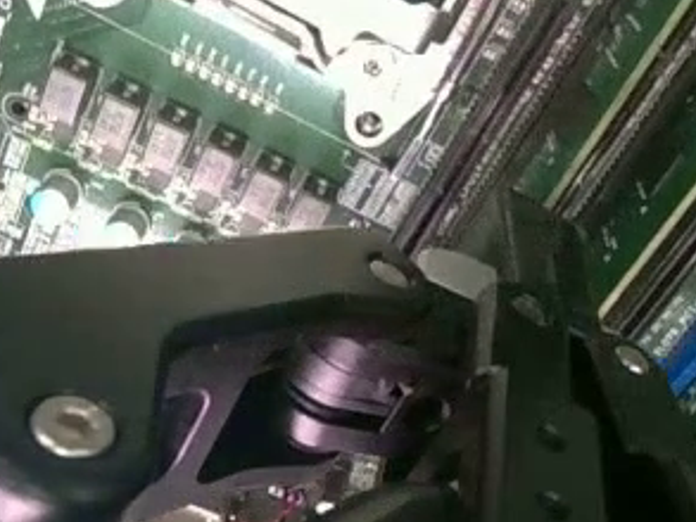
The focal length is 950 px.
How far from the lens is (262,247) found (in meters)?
0.111

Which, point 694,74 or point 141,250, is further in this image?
point 694,74

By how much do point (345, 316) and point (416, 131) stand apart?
0.280 feet

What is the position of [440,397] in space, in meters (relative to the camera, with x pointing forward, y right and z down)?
(0.118, 0.012, 0.017)

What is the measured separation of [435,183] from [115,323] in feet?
0.371

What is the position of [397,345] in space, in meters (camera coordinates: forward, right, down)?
(0.117, 0.006, 0.010)

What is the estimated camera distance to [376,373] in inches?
4.52

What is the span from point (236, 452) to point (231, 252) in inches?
0.88

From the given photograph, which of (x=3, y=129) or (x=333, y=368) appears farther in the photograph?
(x=3, y=129)

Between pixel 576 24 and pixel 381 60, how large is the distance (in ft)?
0.120

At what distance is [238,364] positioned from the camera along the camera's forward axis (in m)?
0.102

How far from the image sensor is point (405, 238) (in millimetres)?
199

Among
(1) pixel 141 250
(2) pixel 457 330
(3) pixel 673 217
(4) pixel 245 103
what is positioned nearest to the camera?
(1) pixel 141 250

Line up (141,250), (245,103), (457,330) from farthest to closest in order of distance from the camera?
(245,103) → (457,330) → (141,250)

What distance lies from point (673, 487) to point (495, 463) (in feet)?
0.080

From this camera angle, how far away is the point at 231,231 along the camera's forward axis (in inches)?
8.00

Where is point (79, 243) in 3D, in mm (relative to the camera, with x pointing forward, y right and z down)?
(210, -57, -4)

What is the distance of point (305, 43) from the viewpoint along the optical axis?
177 millimetres

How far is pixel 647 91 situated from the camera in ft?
0.578

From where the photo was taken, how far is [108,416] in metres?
0.077

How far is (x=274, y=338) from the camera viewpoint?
0.335 ft

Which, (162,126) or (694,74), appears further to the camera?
(162,126)

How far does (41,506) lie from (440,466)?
1.77 inches
